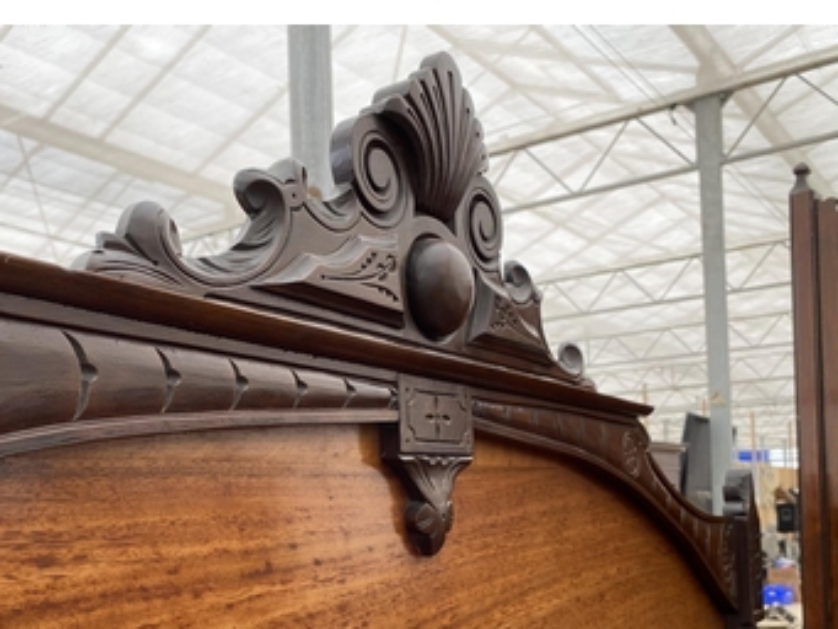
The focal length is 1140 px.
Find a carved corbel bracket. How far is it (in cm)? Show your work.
Location: (431, 455)
Endpoints: (426, 554), (433, 382)
Span in pixels = √((433 − 426)² + (554 − 382)²) = 172 px
True span ≈ 13.7 cm
Distance from the camera = focal length × true span / span in pixels = 1140 × 13.7 / 172 = 90.8 cm
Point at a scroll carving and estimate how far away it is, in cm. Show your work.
Location: (372, 237)
Endpoints: (101, 237), (500, 237)
Span in pixels = 500 − 101 = 399 px
True span ≈ 32.4 cm
Distance from the camera = focal length × true span / span in pixels = 1140 × 32.4 / 399 = 92.6 cm
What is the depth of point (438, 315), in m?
0.940
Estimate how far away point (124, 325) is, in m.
0.695
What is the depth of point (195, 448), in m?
0.748
